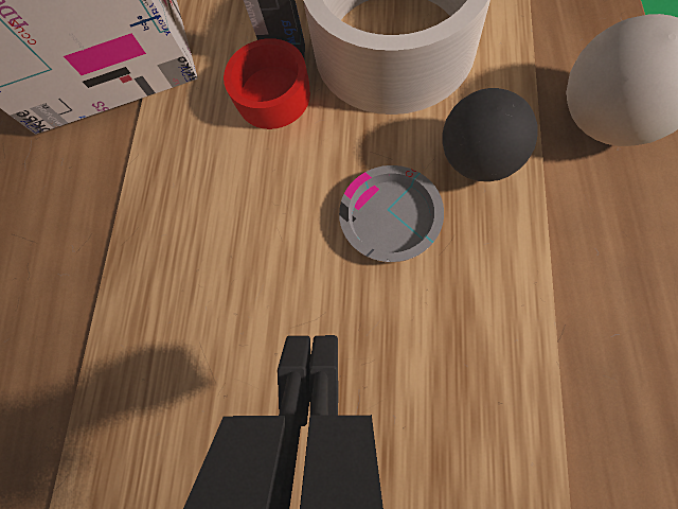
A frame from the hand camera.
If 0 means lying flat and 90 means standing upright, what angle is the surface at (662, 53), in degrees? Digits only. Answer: 17
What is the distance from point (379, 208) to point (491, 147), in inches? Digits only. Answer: 2.4
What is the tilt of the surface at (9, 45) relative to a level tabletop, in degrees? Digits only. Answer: 90
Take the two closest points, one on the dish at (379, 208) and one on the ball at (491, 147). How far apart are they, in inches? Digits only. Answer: 0.5
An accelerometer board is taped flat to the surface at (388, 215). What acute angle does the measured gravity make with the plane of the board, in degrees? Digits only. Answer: 90
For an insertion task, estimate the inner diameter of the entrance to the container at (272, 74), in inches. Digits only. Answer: 1.4
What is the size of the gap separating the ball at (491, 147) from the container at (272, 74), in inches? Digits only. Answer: 3.0
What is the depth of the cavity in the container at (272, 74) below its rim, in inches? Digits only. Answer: 0.6
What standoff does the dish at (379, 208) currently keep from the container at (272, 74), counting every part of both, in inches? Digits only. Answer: 2.1
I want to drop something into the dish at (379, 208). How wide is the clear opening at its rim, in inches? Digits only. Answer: 1.7
